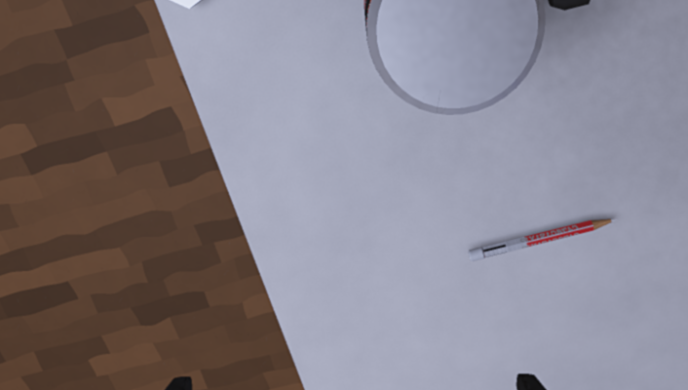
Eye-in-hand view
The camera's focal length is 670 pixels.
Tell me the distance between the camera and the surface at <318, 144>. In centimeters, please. 40.5
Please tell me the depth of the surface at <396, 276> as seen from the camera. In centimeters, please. 43.8
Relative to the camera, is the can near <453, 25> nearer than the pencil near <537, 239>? Yep.
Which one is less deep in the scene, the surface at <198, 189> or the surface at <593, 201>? surface at <593, 201>
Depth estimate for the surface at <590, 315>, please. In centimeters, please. 44.7
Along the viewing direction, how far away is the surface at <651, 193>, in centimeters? 41.3
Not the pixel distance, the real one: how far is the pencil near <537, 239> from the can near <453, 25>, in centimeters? 19.4
